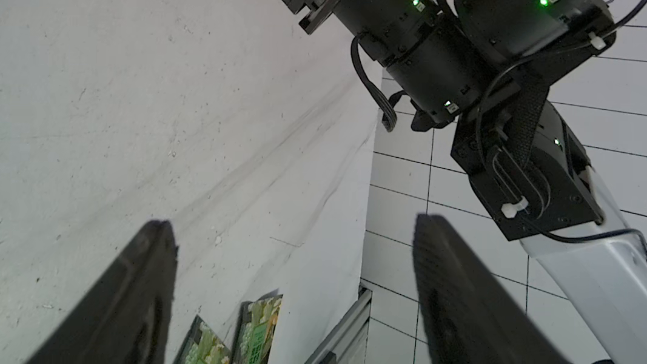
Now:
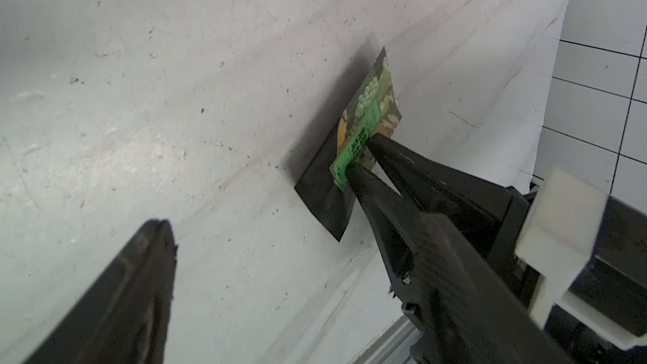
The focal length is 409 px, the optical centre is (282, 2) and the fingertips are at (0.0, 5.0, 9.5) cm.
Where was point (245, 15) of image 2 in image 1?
[83, 193]
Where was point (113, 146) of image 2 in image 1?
out of view
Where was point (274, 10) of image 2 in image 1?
[108, 184]
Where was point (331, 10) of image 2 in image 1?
[158, 174]
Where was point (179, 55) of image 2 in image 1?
[22, 237]
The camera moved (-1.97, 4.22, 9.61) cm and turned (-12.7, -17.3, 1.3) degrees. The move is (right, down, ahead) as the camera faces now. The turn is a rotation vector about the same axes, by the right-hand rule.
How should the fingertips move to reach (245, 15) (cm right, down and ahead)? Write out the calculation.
Same point in image 1: (83, 193)
Lens distortion: small, but non-square pixels can throw off triangulation
Depth ≈ 17.7 cm
Right of the camera = (x - centre x) · depth / focal length = (245 - 282) · 17.7 / 409 = -1.6 cm
Down from the camera = (y - centre y) · depth / focal length = (15 - 2) · 17.7 / 409 = 0.6 cm
From the fingertips = (right, down, depth) - fingertips = (-1.6, 0.6, 17.7) - (0.0, 5.0, 9.5) = (-1.6, -4.4, 8.2) cm
Would the fingertips close on that exact spot? no
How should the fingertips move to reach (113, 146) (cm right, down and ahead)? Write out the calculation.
Same point in image 1: out of view, so can't triangulate
Depth ≈ 14.4 cm
Right of the camera ≈ -6.0 cm
Down from the camera ≈ 4.8 cm
From the fingertips = (right, down, depth) - fingertips = (-6.0, 4.8, 14.4) - (0.0, 5.0, 9.5) = (-6.0, -0.2, 4.9) cm
Would the fingertips close on that exact spot? no
